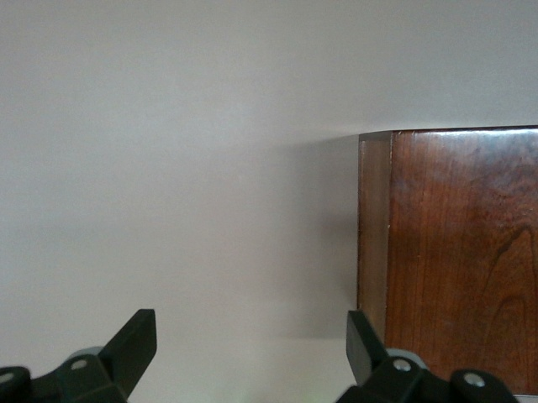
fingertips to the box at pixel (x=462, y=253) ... 33.1 cm
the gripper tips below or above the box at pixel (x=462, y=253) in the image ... below
